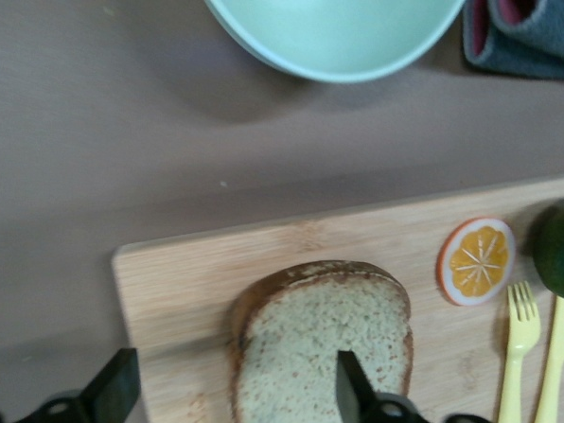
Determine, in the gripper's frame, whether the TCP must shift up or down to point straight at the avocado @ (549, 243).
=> up
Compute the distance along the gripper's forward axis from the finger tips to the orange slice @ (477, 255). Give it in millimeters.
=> roughly 65 mm
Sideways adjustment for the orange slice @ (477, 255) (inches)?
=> 5.6 in right
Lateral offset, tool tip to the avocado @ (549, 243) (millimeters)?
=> 178 mm right
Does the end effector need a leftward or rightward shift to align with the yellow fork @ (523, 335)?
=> right
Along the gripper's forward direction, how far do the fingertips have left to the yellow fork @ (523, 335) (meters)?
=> roughly 0.076 m
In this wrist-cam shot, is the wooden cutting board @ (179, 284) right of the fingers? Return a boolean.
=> false
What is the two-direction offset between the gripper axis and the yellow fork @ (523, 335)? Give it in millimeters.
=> 186 mm right, 21 mm down
